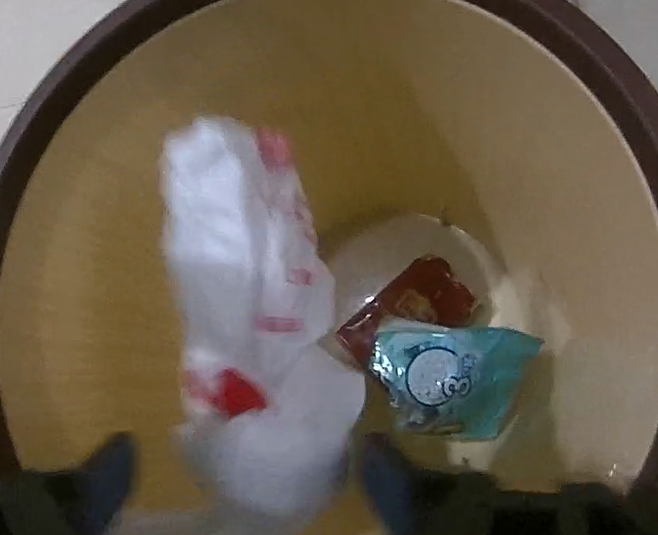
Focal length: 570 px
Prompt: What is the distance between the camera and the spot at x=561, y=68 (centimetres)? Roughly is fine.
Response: That's 15 cm.

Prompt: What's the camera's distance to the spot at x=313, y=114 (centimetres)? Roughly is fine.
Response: Maybe 26 cm.

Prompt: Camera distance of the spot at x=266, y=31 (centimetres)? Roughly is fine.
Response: Looks like 20 cm.

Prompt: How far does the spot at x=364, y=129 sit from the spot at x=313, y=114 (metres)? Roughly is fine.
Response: Just about 0.03 m.

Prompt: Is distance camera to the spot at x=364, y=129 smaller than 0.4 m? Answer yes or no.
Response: Yes

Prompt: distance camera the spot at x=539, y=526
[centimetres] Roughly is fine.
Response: 8 cm, roughly.

